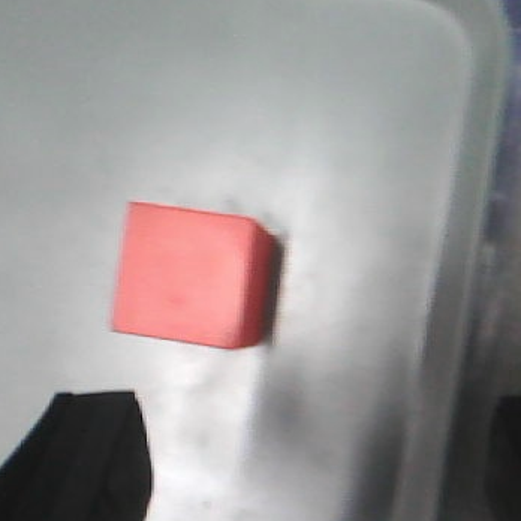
Q1. Which way should you move, and how far in each direction, so you point directly at the grey tray?
A1. left: 8.4 cm, up: 3.7 cm

Q2. Still short of the red block after the jaws advance 16 cm straight ahead? Yes or no?
A2. no

Q3. Does the red block appear on the left or right relative to the tool tip?
A3. left

